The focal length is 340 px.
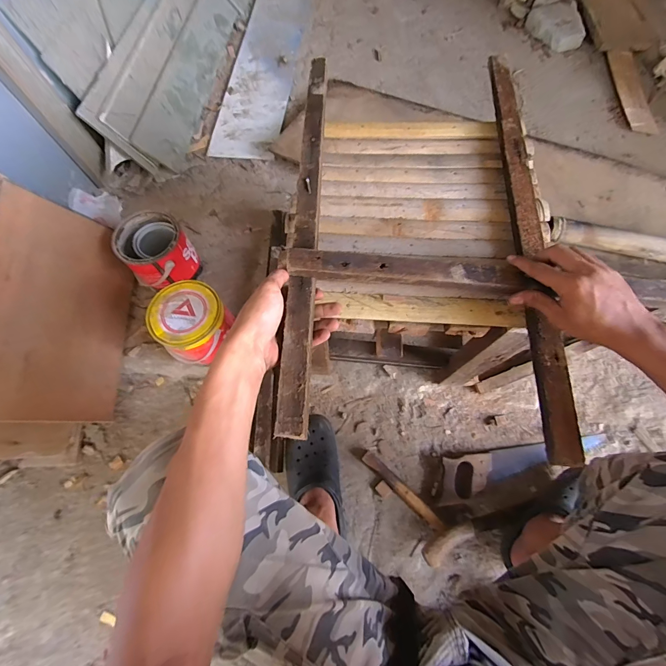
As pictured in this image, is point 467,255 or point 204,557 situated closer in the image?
point 204,557

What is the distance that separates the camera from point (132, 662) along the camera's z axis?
239 mm

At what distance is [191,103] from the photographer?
1.088 metres

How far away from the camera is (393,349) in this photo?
2.361 ft

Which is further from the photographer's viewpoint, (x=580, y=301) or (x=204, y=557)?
(x=580, y=301)

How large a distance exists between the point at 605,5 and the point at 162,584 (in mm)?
1954

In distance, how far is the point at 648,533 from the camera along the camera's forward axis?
0.358 meters

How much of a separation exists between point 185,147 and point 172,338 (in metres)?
0.710

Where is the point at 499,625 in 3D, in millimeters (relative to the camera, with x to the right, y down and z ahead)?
(200, 347, 427)

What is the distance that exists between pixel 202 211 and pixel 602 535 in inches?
43.27

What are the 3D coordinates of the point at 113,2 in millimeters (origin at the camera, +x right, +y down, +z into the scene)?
(-628, -953, 936)

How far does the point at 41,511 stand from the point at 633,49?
2223mm

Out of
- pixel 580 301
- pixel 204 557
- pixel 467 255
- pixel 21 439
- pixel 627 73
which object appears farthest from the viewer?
pixel 627 73

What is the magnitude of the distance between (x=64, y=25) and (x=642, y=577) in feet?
4.929

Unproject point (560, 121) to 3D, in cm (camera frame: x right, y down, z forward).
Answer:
(77.4, -72.4, 109.3)

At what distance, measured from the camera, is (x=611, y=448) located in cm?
79.3

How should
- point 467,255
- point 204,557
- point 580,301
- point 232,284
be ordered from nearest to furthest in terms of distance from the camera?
point 204,557 → point 580,301 → point 467,255 → point 232,284

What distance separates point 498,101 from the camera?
0.532 meters

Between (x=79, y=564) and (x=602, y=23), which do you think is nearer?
(x=79, y=564)

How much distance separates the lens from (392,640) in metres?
0.411

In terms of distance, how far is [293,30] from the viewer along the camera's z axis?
1.280 m

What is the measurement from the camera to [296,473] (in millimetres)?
726

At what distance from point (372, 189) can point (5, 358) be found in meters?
0.740
